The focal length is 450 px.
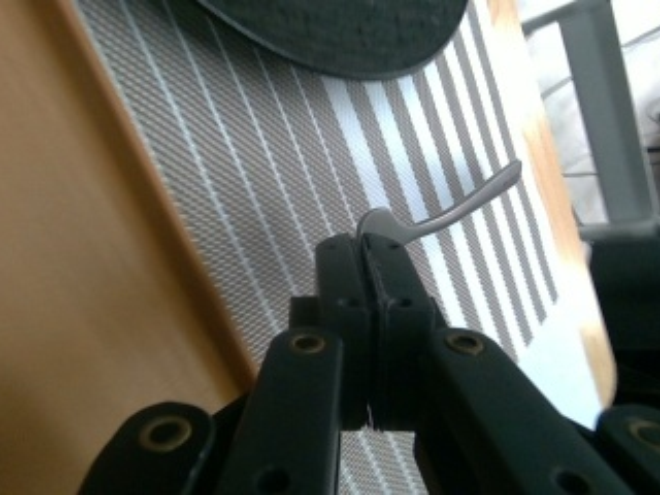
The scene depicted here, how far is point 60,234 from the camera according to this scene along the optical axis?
103 millimetres

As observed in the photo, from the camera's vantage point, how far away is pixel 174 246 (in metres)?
0.115

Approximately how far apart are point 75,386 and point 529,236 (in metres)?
0.248

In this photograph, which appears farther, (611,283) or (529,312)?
(611,283)

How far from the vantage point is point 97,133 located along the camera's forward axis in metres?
0.107

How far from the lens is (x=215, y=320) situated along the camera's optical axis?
0.123 meters

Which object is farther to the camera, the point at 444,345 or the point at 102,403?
the point at 102,403

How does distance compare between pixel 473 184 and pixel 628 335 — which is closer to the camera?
pixel 473 184

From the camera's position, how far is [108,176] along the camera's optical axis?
0.358 feet

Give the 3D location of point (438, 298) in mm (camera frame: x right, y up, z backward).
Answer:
(49, -23, -207)

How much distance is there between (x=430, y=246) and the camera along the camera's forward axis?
205 millimetres

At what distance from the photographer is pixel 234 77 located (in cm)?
13.9

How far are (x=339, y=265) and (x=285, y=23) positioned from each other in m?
0.080

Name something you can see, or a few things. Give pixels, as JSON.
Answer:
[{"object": "utensil", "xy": [460, 211]}]

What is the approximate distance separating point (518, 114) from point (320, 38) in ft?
0.567

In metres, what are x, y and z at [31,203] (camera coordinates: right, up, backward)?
(-0.068, 0.010, -0.099)

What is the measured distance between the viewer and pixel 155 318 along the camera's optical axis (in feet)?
0.382

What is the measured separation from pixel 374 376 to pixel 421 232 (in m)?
0.116
